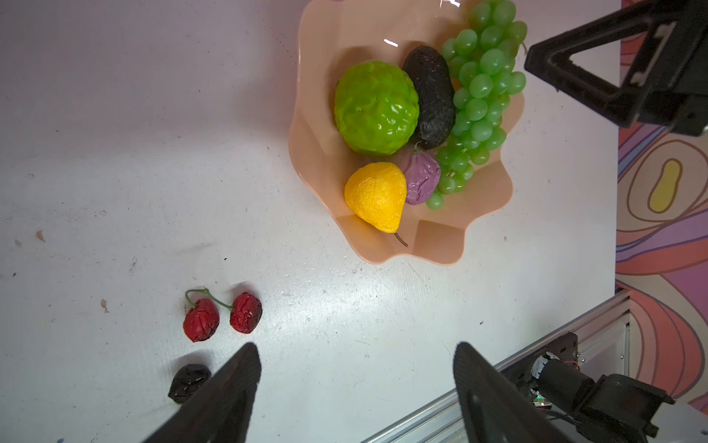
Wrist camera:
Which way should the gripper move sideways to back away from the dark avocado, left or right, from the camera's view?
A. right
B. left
B

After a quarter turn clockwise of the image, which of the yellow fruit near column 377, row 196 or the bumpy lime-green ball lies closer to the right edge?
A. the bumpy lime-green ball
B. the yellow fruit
A

